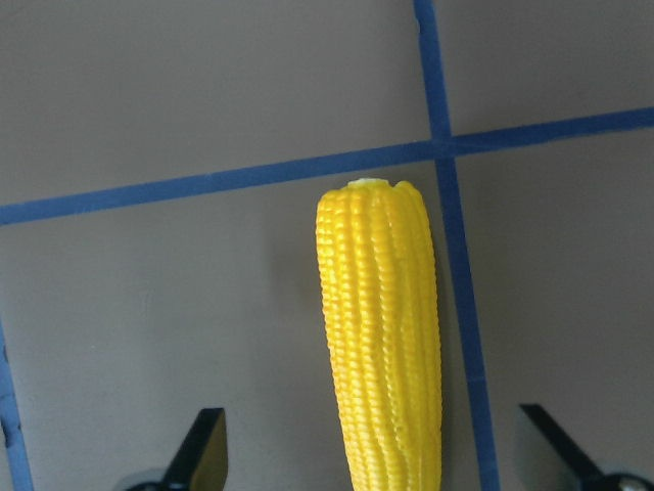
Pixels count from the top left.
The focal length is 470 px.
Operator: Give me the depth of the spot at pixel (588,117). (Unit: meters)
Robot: 0.23
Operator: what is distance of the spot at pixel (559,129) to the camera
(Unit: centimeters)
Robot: 23
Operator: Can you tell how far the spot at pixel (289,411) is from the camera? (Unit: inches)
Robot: 10
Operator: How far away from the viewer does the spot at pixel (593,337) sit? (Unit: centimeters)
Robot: 24
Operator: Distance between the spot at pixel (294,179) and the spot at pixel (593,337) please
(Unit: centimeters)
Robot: 17
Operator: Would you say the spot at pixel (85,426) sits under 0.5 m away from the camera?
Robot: yes
